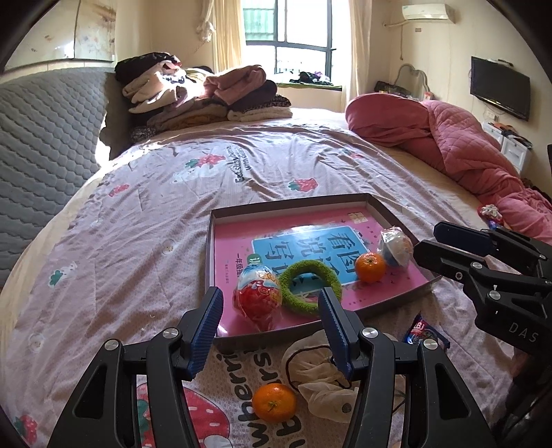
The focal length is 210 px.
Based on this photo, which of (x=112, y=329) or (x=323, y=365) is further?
(x=112, y=329)

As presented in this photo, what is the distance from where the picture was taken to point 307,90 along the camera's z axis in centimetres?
235.6

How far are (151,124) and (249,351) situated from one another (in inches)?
51.59

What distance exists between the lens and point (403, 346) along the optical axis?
6.8 centimetres

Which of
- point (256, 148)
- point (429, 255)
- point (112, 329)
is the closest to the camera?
point (429, 255)

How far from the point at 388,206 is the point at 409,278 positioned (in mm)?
207

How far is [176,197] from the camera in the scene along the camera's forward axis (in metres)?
0.42

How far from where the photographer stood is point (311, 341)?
0.545 feet

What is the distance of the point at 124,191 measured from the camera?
1.485 feet

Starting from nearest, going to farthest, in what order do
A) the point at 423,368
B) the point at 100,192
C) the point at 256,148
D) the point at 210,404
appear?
the point at 423,368, the point at 210,404, the point at 100,192, the point at 256,148

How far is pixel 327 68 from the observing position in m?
2.64

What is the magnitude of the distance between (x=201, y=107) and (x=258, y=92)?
0.34 meters

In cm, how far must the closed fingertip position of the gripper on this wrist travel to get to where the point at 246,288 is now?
7.1

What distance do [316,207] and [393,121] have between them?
0.67 m

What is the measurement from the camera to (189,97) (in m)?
0.98

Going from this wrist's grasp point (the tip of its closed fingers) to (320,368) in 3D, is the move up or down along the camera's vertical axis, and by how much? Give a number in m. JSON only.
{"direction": "down", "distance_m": 0.073}

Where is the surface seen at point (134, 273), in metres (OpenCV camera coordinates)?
(-0.201, 0.053, 0.260)

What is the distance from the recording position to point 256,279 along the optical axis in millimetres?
203

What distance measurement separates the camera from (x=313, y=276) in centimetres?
26.9

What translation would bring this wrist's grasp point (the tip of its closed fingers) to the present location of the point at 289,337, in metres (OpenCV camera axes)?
(0.017, 0.066, 0.064)

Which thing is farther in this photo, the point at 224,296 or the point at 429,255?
the point at 224,296

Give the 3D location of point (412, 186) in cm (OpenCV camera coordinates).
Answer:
(37.4, -13.5, 47.3)

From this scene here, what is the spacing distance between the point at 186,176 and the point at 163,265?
297 mm

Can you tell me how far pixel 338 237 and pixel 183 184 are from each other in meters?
0.36

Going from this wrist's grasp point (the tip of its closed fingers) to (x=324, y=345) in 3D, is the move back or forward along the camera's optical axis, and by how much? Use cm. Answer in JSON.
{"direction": "forward", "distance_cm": 3.0}

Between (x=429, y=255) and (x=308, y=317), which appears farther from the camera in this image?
(x=308, y=317)

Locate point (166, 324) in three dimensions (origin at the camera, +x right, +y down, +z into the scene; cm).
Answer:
(-12.5, 10.3, 21.3)
